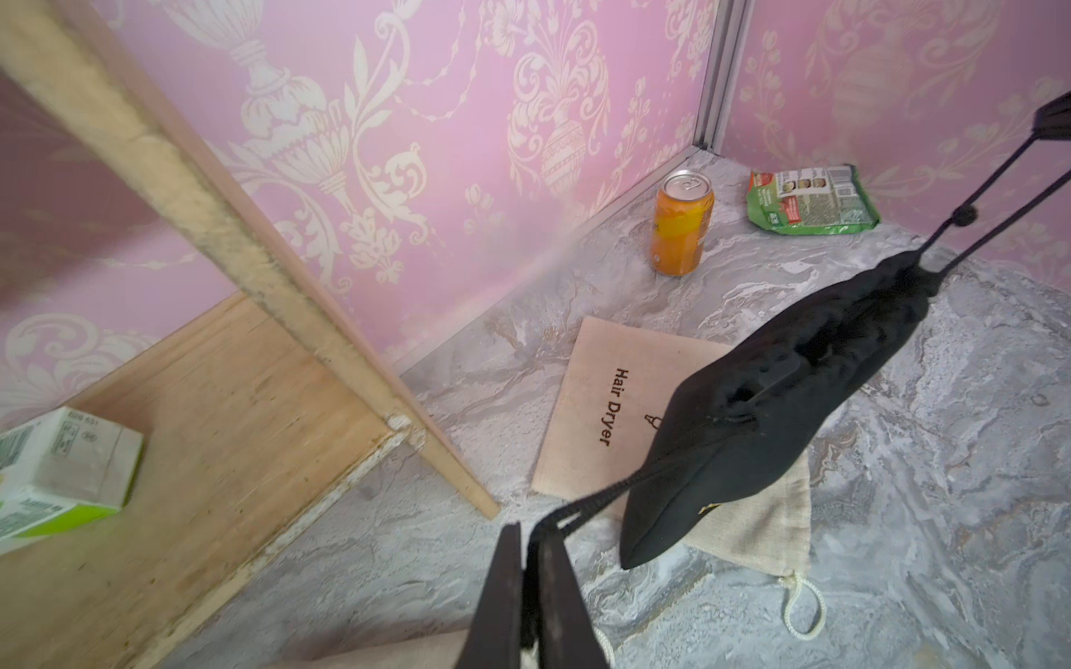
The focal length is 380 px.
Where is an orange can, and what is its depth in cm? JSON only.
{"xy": [686, 193], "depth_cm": 42.6}
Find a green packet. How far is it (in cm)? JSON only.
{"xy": [812, 200], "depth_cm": 51.6}
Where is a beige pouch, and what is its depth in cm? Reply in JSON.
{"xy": [630, 365], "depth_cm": 44.2}
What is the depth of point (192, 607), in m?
0.171
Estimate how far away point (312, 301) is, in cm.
13.6
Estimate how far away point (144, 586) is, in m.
0.179
